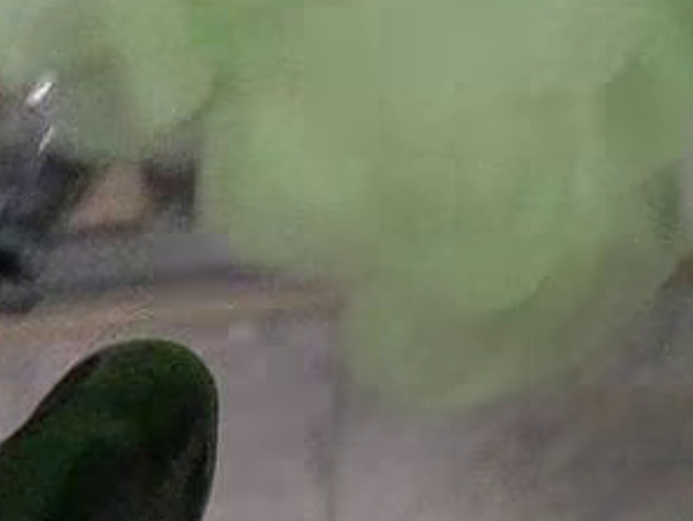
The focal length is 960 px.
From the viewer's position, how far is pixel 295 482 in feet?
2.326

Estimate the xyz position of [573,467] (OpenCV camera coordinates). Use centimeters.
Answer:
(15.5, 14.3, 64.0)

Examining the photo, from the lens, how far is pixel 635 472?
0.624 metres

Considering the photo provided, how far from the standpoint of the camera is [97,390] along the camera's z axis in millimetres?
84

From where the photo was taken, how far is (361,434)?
701 millimetres

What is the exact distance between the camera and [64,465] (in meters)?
0.073

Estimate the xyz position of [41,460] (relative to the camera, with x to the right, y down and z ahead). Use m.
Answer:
(-0.023, 0.015, 0.073)

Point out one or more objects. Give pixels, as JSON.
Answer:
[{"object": "green cloth", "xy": [458, 64]}]

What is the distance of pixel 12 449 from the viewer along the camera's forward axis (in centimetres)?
7.6

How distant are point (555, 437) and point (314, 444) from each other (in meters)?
0.179

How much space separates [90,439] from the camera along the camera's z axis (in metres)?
0.076

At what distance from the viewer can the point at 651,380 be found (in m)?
0.621
